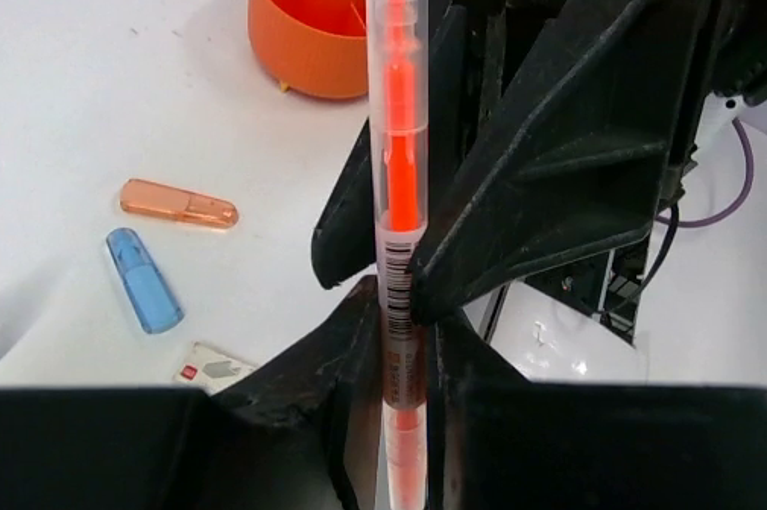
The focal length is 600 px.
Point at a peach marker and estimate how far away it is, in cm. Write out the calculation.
Location: (176, 204)
Edge pixels: (119, 193), (238, 215)
Size in the image = sqrt((238 - 119)^2 + (215 - 193)^2) = 121 px
True size ≈ 8.8 cm
Distance = focal length * true size / size in the image = 600 * 8.8 / 121 = 43.6 cm
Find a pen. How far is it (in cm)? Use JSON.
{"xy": [395, 147], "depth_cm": 10.4}
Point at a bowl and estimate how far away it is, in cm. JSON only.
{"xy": [301, 49], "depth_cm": 50.3}
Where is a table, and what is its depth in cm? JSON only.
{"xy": [81, 41], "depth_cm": 52.0}
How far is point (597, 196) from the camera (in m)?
0.155
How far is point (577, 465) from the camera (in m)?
0.031
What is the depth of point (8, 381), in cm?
36.9
